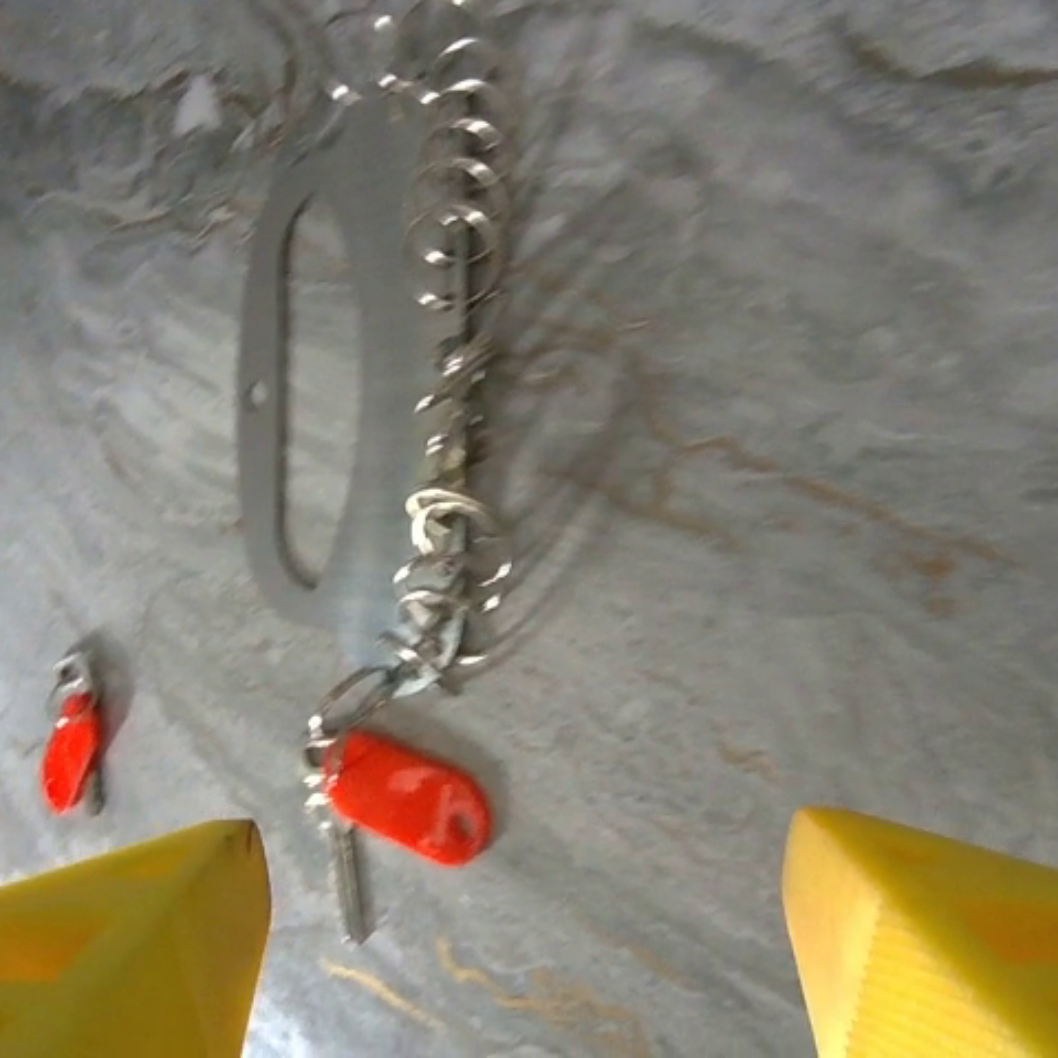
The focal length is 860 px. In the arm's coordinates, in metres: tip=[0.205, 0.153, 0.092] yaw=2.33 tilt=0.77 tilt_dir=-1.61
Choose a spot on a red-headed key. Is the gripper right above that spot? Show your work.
Red-headed key: at (413, 799)
Spot straight below the gripper: (765, 748)
Offset right in the picture ≈ -0.082 m
Offset up in the picture ≈ -0.018 m
Picture right, in the arm's axes = (cos(yaw), sin(yaw)) = (cos(2.33), sin(2.33)) = (-0.688, 0.725)
Picture up, in the arm's axes = (-sin(yaw), cos(yaw)) = (-0.725, -0.688)
Move = offset right · picture right + offset up · picture up = -0.082 · (-0.688, 0.725) + (-0.018) · (-0.725, -0.688) = (0.069, -0.047) m
Goal = tip + move = (0.205, 0.153) + (0.069, -0.047) = (0.274, 0.106) m
Length of the move = √(0.069² + (-0.047)²) = 0.083 m
Lined up (within 0.02 m)? 0.083 ≥ 0.02, so no
